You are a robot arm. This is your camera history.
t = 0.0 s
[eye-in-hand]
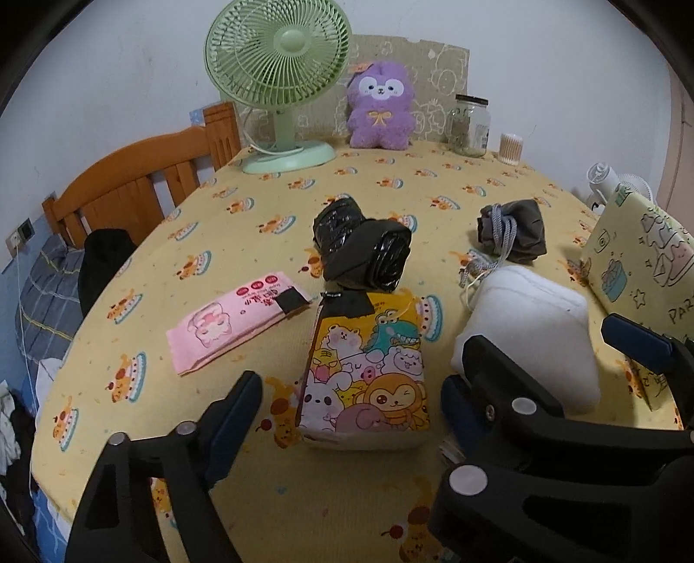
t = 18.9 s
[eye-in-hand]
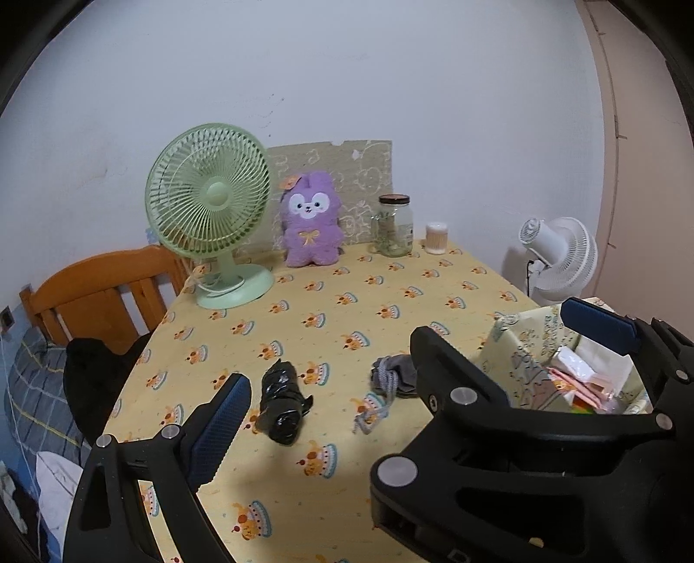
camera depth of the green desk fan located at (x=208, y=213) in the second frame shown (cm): 33.7
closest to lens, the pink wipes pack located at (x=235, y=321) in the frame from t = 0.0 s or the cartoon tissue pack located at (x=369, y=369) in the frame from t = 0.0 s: cartoon tissue pack
